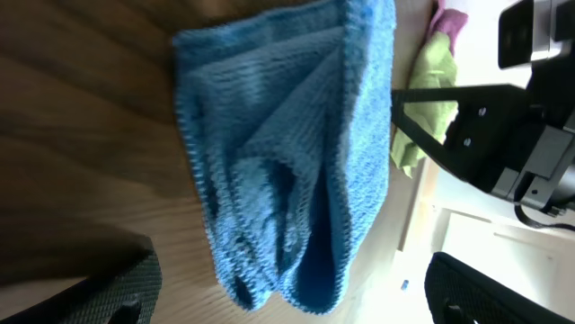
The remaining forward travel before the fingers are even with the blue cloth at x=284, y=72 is 2.5 cm.
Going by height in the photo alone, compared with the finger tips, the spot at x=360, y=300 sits lower.
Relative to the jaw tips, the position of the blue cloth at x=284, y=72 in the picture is higher.
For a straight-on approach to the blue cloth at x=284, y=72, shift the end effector 0.1 cm left and 5.7 cm up.
